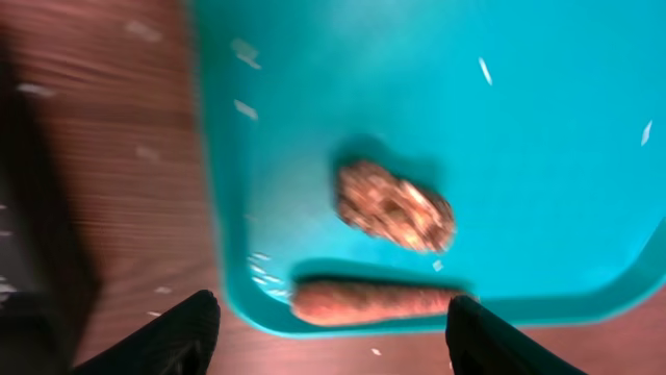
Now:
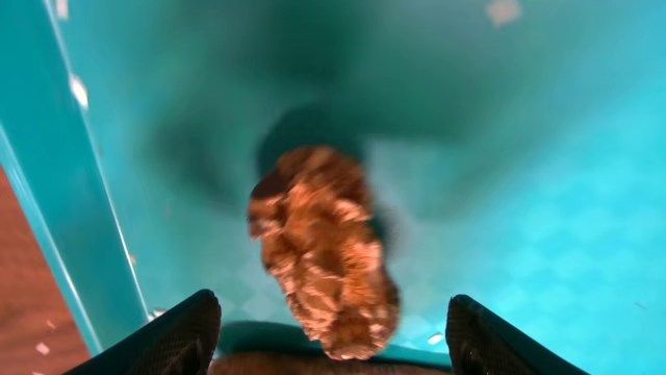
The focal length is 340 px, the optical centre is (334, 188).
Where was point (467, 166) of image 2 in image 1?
[462, 150]
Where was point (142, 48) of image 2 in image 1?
[286, 82]
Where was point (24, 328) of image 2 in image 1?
[151, 274]
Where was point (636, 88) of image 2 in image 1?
[549, 107]
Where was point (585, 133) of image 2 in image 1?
[525, 131]
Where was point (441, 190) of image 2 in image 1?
[447, 164]
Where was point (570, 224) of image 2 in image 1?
[517, 184]
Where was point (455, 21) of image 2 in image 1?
[460, 72]
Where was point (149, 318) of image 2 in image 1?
[249, 259]
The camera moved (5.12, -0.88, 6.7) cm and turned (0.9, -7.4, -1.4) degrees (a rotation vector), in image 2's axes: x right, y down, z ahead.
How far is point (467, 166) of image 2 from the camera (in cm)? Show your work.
Match in image 1: (462, 150)
Lens distortion: small
With the camera's turn undone = (462, 150) rotated by (-0.9, 7.4, 1.4) degrees = (516, 157)
Shift in x = 516 − 467 = 49 px
Pixels from centre = 516 − 334 = 182 px
Depth = (focal length × move right − pixels from centre × move ahead) ÷ shift = (340 × 5.12 − 182 × 6.7) ÷ 49 = (1740.8 − 1219.4) ÷ 49 = 521.4 ÷ 49 = 10.6 cm
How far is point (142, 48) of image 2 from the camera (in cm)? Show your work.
Match in image 1: (286, 82)
Lens distortion: small
With the camera's turn undone = (286, 82) rotated by (-0.9, 7.4, 1.4) degrees = (333, 88)
Shift in x = 333 − 142 = 191 px
Pixels from centre = 333 − 334 = -1 px
Depth = (focal length × move right − pixels from centre × move ahead) ÷ shift = (340 × 5.12 − (-1) × 6.7) ÷ 191 = (1740.8 − (-6.7)) ÷ 191 = 1747.5 ÷ 191 = 9.1 cm
